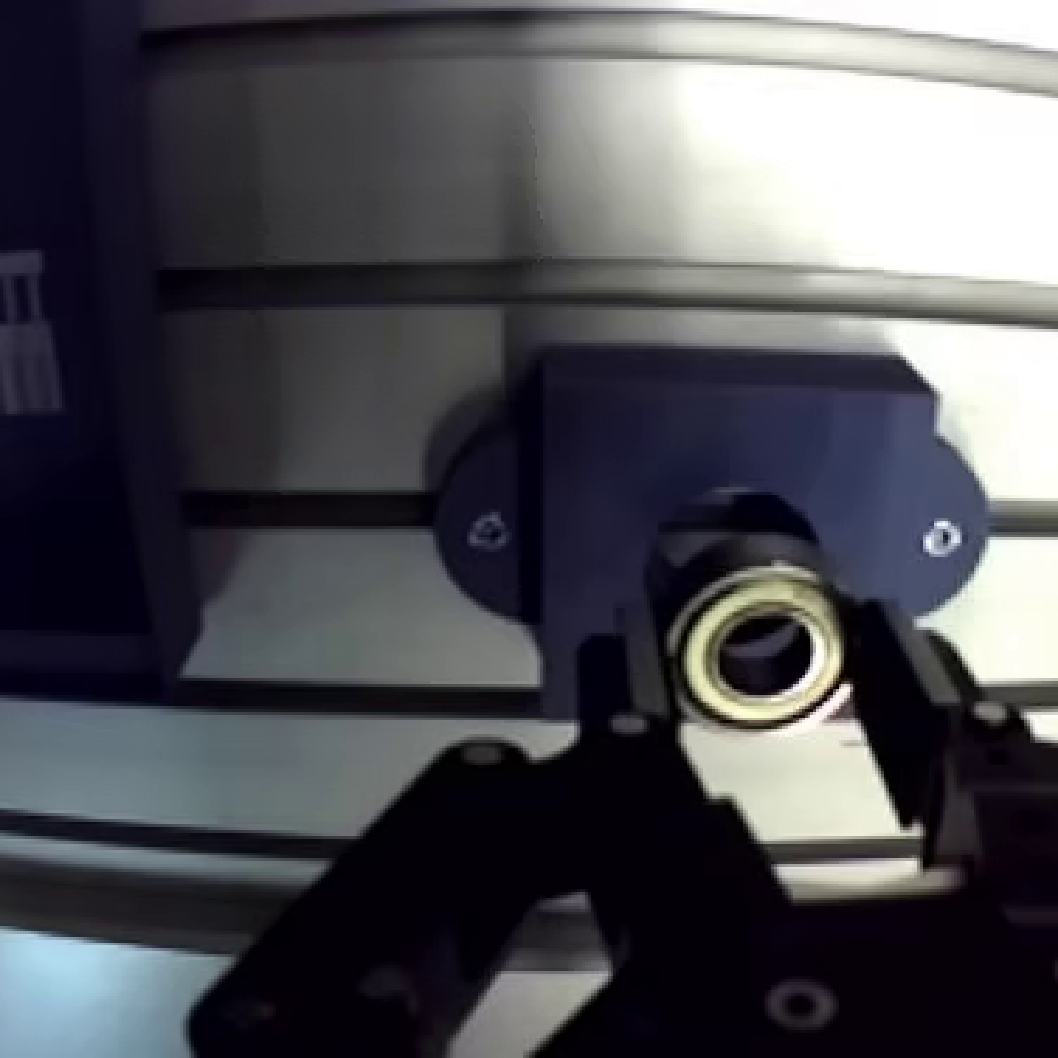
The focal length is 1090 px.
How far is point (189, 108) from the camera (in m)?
0.19
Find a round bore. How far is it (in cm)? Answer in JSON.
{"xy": [733, 527], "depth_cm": 18.9}
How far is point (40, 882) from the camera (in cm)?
28.4
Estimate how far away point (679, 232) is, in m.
0.20
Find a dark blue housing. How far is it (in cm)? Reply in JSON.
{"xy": [597, 451], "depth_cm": 19.9}
